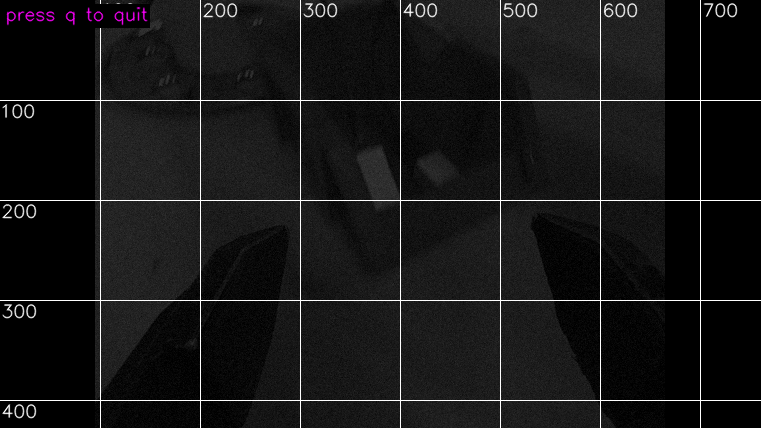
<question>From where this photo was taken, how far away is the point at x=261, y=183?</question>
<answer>0.245 meters</answer>
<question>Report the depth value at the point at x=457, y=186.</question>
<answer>0.191 meters</answer>
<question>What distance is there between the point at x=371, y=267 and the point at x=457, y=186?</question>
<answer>0.063 meters</answer>
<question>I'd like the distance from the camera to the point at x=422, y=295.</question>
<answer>0.183 meters</answer>
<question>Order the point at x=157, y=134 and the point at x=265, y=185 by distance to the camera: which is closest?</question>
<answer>the point at x=265, y=185</answer>
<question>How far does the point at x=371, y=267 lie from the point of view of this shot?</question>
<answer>0.186 meters</answer>
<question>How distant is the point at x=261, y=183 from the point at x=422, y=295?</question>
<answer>0.138 meters</answer>
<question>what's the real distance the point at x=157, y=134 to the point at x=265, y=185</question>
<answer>0.120 meters</answer>
